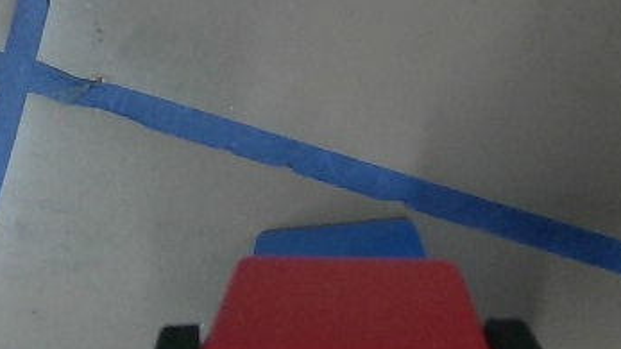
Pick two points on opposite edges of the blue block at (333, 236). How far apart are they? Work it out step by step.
True span ≈ 4.8 cm
Edge pixels: (258, 235), (419, 238)
Span in pixels = √((419 − 258)² + (238 − 235)²) = 161 px
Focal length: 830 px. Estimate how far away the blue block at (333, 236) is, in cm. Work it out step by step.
Distance = focal length × true span / span in pixels = 830 × 4.8 / 161 = 24.7 cm
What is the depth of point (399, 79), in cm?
24.5
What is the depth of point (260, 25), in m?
0.245
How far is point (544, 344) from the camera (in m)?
0.254
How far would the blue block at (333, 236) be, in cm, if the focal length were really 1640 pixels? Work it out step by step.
Distance = focal length × true span / span in pixels = 1640 × 4.8 / 161 = 48.9 cm
